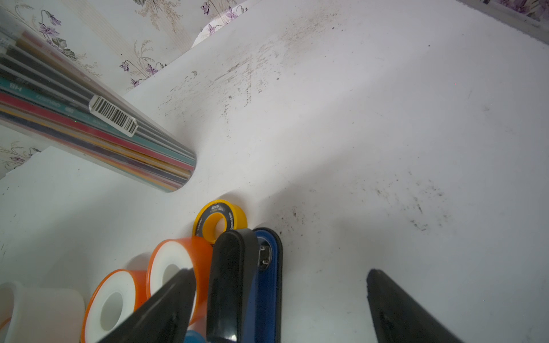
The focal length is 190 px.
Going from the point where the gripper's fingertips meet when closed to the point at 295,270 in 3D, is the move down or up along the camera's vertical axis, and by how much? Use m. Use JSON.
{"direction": "down", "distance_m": 0.031}

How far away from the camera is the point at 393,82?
20.8 centimetres

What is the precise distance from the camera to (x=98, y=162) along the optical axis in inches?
7.65

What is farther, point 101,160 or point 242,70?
point 242,70

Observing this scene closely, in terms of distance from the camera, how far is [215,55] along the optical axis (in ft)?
1.23

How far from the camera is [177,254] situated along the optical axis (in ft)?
0.56

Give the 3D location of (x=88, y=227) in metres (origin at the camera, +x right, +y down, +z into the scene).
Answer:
(-0.292, 0.083, 0.299)

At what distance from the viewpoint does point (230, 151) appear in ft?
0.83

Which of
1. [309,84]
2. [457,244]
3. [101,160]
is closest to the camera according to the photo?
[457,244]

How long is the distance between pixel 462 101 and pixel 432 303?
0.16 meters

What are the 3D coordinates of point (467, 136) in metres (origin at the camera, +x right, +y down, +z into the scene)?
(0.161, -0.026, 0.161)

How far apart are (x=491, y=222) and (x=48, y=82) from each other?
33.3 centimetres

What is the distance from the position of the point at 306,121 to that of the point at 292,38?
16.3 centimetres

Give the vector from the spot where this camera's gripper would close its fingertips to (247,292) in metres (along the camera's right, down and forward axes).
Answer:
(-0.019, 0.022, 0.027)

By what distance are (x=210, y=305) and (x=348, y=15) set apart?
0.36m

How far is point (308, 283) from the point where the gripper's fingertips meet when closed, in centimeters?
7.9

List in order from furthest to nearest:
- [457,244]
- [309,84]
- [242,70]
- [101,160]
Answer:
1. [242,70]
2. [309,84]
3. [101,160]
4. [457,244]

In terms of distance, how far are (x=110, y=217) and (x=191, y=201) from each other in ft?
0.51

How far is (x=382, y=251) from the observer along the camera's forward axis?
15.1 cm

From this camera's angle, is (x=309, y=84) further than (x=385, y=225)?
Yes

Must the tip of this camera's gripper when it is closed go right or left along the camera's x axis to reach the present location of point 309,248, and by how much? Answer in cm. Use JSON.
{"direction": "right", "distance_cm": 2.9}

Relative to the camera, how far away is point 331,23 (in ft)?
0.94

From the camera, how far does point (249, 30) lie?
0.37 meters

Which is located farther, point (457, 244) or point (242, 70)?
point (242, 70)

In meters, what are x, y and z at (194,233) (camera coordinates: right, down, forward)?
(-0.085, 0.062, 0.200)

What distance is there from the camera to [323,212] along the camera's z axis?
0.18 meters

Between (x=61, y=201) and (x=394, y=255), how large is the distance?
1.766 feet
